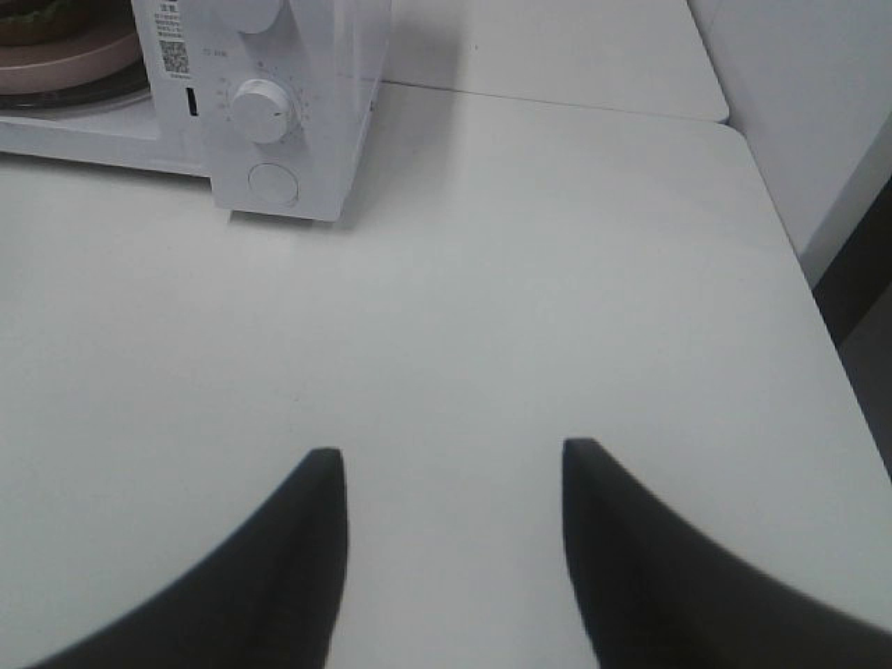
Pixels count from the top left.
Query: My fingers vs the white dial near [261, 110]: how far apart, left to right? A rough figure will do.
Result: 11 centimeters to the left or so.
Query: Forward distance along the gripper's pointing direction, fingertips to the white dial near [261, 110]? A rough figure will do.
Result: About 35 centimeters.
